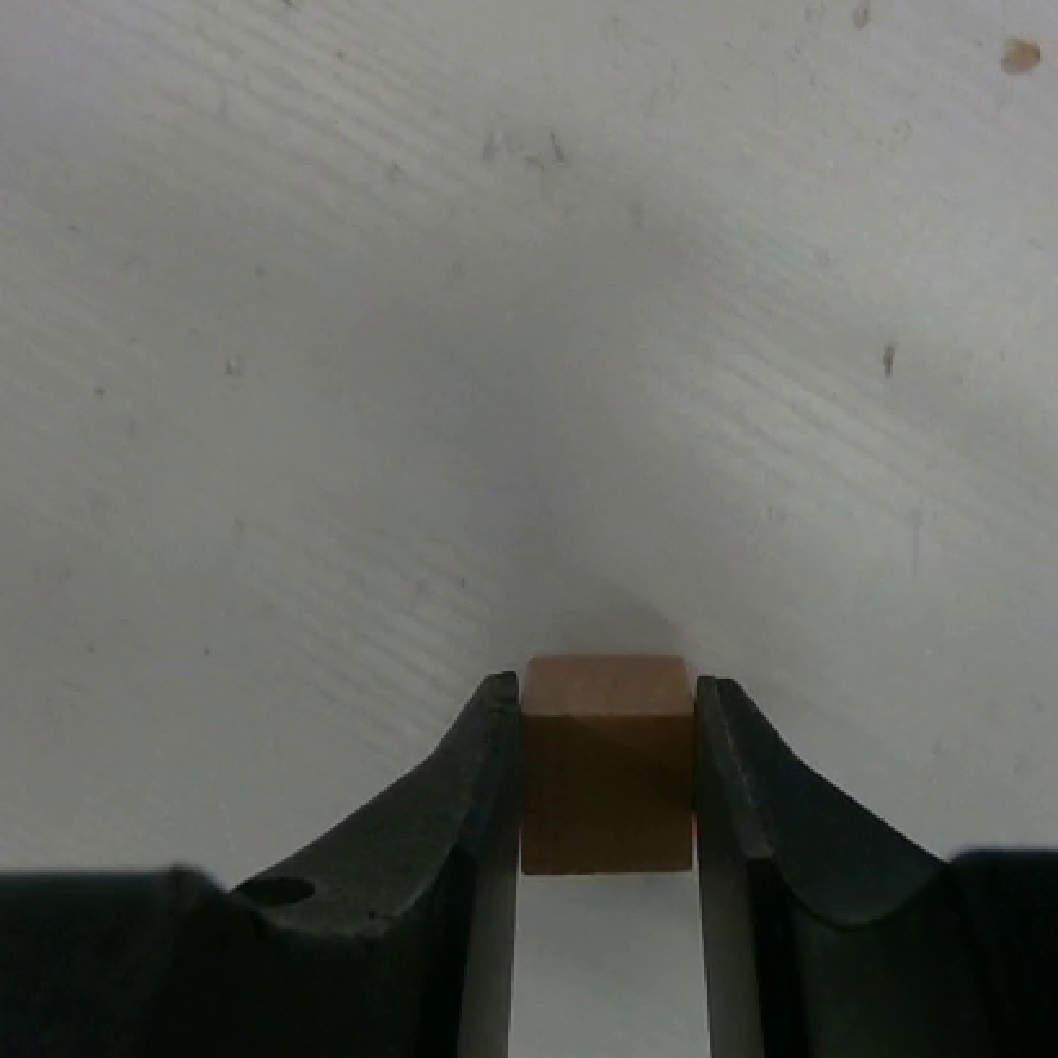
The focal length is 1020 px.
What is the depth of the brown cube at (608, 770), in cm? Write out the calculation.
Physical size ≈ 2.9 cm
Opposite edges: (608, 656), (608, 873)
Apparent size = 873 - 656 = 217 px
Depth = focal length * physical size / apparent size = 1020 * 2.9 / 217 = 13.6 cm
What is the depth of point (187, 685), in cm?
15.0
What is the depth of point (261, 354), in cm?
13.9
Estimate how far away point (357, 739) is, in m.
0.152
